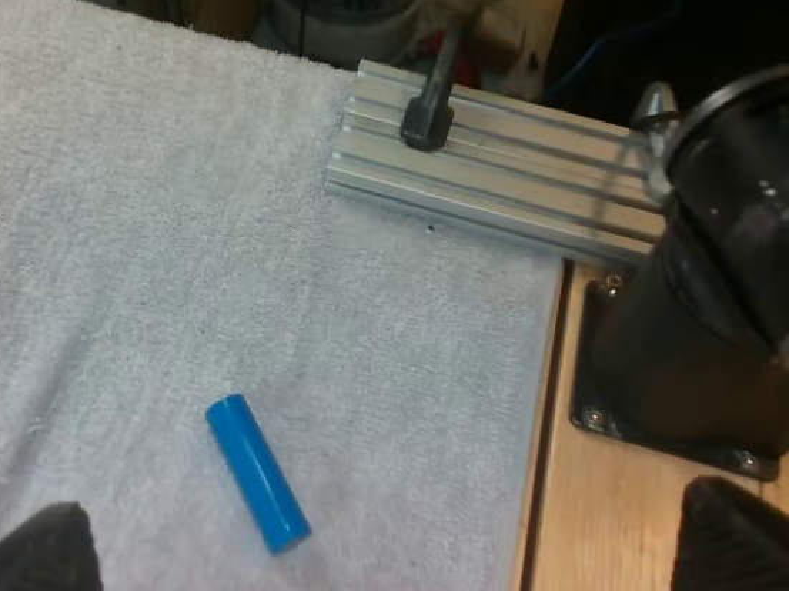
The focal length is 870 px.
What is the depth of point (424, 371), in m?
0.386
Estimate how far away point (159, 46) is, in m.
0.474
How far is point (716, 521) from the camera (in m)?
0.087
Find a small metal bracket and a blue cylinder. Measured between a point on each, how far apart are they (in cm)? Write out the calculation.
Small metal bracket: at (591, 414), depth ≈ 38.0 cm
Blue cylinder: at (264, 486), depth ≈ 33.8 cm
Difference in the image plane ≈ 14.0 cm
Depth difference = 38.0 − 33.8 = 4.2 cm
Total distance = √(difference in the image plane² + depth difference²) = √(14.0² + 4.2²) = 14.6 cm
